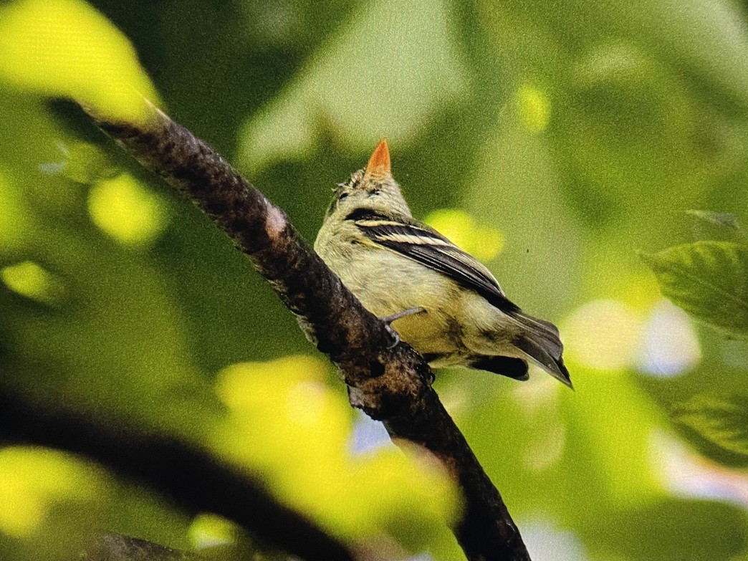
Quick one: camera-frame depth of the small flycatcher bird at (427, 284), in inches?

18 in.

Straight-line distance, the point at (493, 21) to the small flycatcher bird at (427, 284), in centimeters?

11 cm.

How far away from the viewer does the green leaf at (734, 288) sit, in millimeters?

444 mm.

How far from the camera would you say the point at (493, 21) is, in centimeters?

47 cm.

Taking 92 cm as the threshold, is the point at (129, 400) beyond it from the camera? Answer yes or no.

No.

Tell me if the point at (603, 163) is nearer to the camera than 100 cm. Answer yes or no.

Yes.

